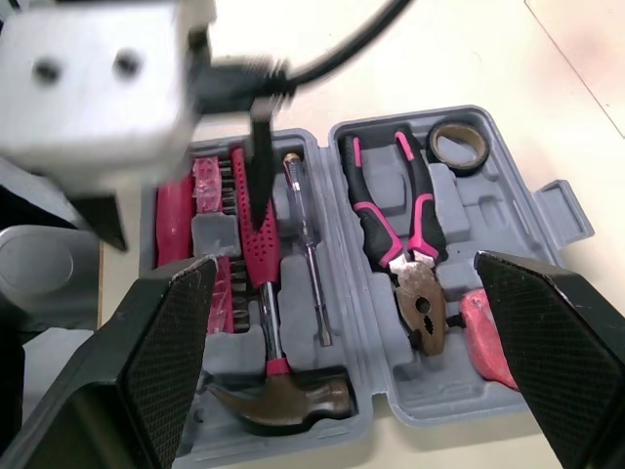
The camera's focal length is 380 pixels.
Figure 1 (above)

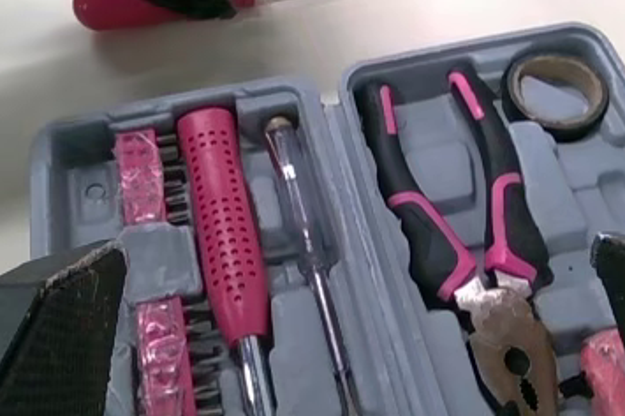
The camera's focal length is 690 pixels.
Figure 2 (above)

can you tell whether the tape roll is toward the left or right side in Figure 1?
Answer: Right.
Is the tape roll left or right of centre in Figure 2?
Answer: Right.
